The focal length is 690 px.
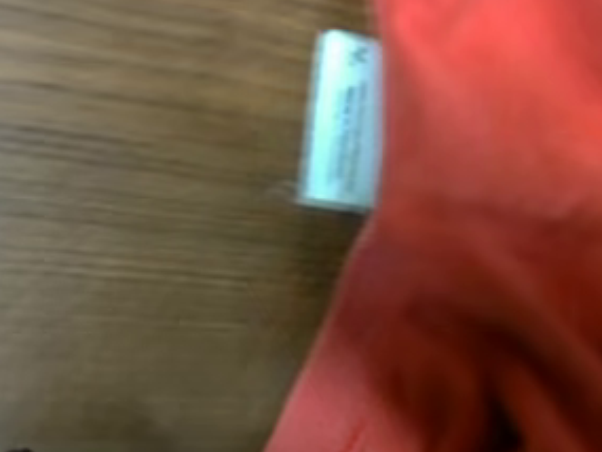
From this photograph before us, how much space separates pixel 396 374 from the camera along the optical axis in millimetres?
136

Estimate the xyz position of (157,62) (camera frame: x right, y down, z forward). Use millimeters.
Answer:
(-25, -29, 127)

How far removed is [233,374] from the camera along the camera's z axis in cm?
13.6

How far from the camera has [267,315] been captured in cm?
13.7

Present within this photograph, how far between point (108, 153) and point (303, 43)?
41mm

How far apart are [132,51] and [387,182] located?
5.2cm

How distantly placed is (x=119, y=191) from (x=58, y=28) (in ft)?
0.10

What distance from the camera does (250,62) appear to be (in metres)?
0.13

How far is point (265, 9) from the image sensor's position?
5.14 inches

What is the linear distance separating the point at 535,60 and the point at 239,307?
79mm

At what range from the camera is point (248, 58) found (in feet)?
0.43

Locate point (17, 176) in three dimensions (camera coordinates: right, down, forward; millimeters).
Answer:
(-47, -8, 122)

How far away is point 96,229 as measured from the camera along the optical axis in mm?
127

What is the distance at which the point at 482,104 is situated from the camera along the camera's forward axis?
13.5 centimetres

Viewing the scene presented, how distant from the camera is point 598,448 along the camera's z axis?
12.7 cm

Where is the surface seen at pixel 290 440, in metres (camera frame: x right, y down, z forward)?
(-0.002, 0.043, 0.138)

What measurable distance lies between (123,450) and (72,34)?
2.97 inches

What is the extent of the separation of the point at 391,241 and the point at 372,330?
0.059ft
